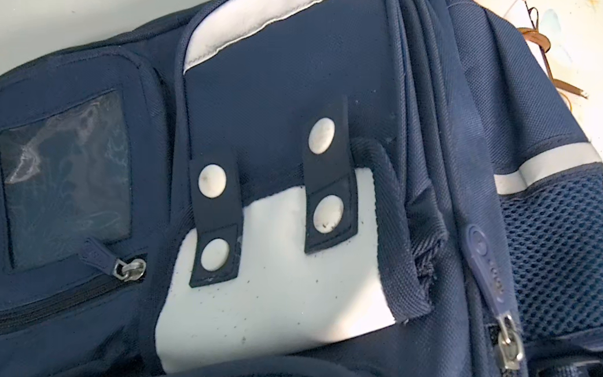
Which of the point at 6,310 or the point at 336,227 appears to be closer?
the point at 336,227

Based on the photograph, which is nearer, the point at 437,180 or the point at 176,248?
the point at 437,180

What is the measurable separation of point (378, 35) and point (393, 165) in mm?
63

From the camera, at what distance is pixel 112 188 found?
24.9 cm

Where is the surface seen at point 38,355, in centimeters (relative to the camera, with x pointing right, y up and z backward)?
(-12.9, -8.0, -21.7)

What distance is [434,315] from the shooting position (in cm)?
11.6

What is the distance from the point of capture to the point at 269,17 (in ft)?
0.732

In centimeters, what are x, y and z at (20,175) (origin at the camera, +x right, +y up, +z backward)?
(-15.7, 0.3, -27.0)

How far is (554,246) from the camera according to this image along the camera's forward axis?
0.480ft

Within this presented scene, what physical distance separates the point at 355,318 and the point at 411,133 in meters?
0.071

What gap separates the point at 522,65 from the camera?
18.5 centimetres

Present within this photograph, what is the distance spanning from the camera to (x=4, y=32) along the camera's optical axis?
0.378 meters

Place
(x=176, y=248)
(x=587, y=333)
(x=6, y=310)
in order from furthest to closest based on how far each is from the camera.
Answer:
(x=6, y=310), (x=176, y=248), (x=587, y=333)

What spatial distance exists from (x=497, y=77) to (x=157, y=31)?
216 millimetres

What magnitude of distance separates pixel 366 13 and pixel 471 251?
0.114 meters

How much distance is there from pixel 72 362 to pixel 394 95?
0.193 meters

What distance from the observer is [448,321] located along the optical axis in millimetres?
114

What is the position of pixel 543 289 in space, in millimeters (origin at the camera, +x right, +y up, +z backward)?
(101, -38, -141)

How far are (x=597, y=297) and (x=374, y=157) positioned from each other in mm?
103

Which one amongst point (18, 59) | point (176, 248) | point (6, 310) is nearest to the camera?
point (176, 248)

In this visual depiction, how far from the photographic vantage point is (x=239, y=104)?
0.212 m

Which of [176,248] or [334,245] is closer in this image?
[334,245]

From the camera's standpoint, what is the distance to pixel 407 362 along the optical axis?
11.0cm
